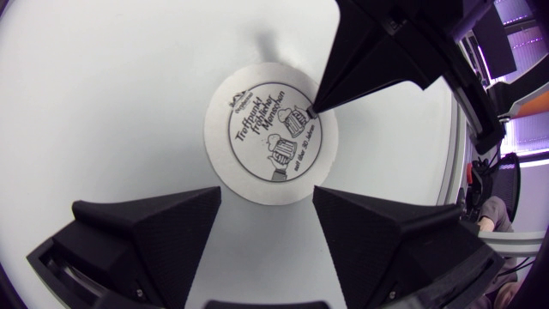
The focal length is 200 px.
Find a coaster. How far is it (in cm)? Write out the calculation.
Location: (271, 146)
Edge pixels: (234, 74), (306, 195)
Size in the image = sqrt((306 - 234)^2 + (195 - 74)^2) = 141 px
Physical size ≈ 10.1 cm
Distance = focal length * physical size / size in the image = 200 * 10.1 / 141 = 14.3 cm
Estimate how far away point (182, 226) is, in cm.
7.1
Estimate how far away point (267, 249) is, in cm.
12.3
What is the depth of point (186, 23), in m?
0.122
